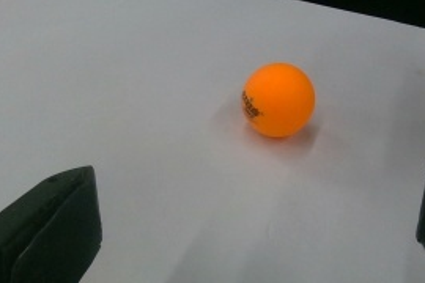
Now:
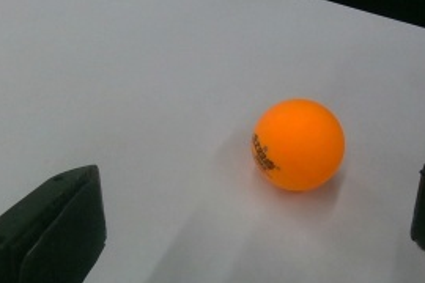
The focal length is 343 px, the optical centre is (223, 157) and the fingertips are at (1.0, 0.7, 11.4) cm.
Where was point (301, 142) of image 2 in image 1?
[279, 91]
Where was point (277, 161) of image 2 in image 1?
[261, 107]
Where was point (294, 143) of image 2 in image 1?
[274, 92]
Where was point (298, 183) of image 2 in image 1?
[279, 127]
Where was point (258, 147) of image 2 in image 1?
[246, 99]
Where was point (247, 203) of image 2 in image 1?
[240, 149]
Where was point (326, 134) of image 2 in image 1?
[300, 87]
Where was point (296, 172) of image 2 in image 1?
[277, 116]
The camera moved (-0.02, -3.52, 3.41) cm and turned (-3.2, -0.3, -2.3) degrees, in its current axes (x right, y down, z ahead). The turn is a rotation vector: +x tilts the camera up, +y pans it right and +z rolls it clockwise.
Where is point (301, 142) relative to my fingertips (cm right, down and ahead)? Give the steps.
In image 1: (279, 91)
Lens distortion: small
Without the rotation = (279, 91) rotated by (3.2, 0.3, 2.3) degrees = (285, 73)
Parallax in y = 73 - 142 = -69 px
Pixels from centre = 73 - 157 = -84 px
Depth = (focal length * move down - pixels from centre * move ahead) / parallax = (343 * (-3.52) - (-84) * 3.41) / (-69) = (-1207.36 - (-286.44)) / (-69) = -920.92 / (-69) = 13.3 cm
Right of the camera = (x - centre x) * depth / focal length = (301 - 223) * 13.3 / 343 = 3.0 cm
Down from the camera = (y - centre y) * depth / focal length = (142 - 157) * 13.3 / 343 = -0.6 cm
Offset = (right, down, depth) - fingertips = (3.0, -0.6, 13.3) - (1.0, 0.7, 11.4) = (2.0, -1.3, 1.9) cm
Would closing now pinch that exact spot? no
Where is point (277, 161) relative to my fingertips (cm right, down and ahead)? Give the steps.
In image 1: (261, 107)
Lens distortion: small
Without the rotation = (261, 107) rotated by (3.2, 0.3, 2.3) degrees = (266, 89)
Parallax in y = 89 - 161 = -72 px
Pixels from centre = 89 - 157 = -68 px
Depth = (focal length * move down - pixels from centre * move ahead) / parallax = (343 * (-3.52) - (-68) * 3.41) / (-72) = (-1207.36 - (-231.88)) / (-72) = -975.48 / (-72) = 13.5 cm
Right of the camera = (x - centre x) * depth / focal length = (277 - 223) * 13.5 / 343 = 2.1 cm
Down from the camera = (y - centre y) * depth / focal length = (161 - 157) * 13.5 / 343 = 0.2 cm
Offset = (right, down, depth) - fingertips = (2.1, 0.2, 13.5) - (1.0, 0.7, 11.4) = (1.1, -0.5, 2.1) cm
Would closing now pinch that exact spot? no
